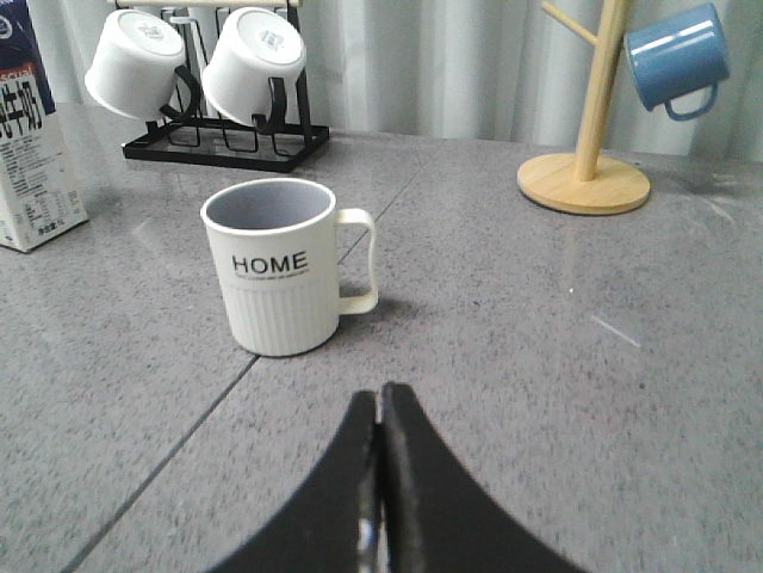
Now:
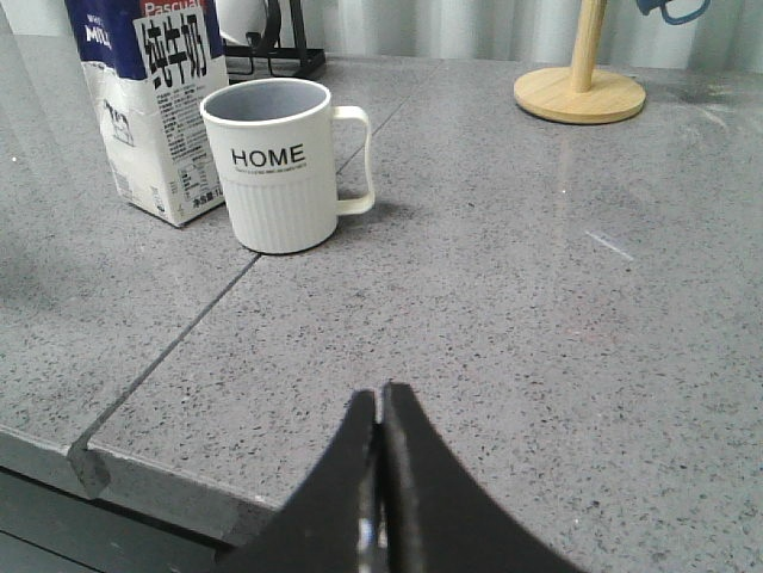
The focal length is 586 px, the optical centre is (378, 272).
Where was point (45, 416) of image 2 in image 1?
[23, 549]
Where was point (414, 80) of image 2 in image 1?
[417, 161]
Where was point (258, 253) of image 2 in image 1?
[255, 355]
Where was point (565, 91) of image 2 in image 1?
[569, 179]
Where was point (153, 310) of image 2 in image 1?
[143, 421]
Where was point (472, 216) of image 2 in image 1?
[478, 317]
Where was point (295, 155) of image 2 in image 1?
[297, 262]
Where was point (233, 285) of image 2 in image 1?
[228, 393]
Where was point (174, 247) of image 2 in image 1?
[169, 346]
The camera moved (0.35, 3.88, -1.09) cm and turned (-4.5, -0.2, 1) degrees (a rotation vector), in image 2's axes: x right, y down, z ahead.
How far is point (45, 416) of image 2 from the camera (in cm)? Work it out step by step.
In image 1: (23, 549)
Lens distortion: small
With the camera's turn undone = (23, 549) rotated by (4.5, 0.2, -1) degrees = (42, 500)
Parallax in y = 500 − 416 = 84 px
Pixels from centre = 500 − 272 = 228 px
Depth = (focal length × move down − pixels from centre × move ahead) ÷ parallax = (586 × 3.88 − 228 × (-1.09)) ÷ 84 = (2273.68 − (-248.52)) ÷ 84 = 2522.2 ÷ 84 = 30.0 cm
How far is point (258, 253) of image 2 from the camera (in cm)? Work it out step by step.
In image 1: (255, 355)
Lens distortion: small
With the camera's turn undone = (255, 355) rotated by (4.5, 0.2, -1) degrees = (259, 311)
Parallax in y = 311 − 253 = 58 px
Pixels from centre = 311 − 272 = 39 px
Depth = (focal length × move down − pixels from centre × move ahead) ÷ parallax = (586 × 3.88 − 39 × (-1.09)) ÷ 58 = (2273.68 − (-42.51)) ÷ 58 = 2316.19 ÷ 58 = 39.9 cm
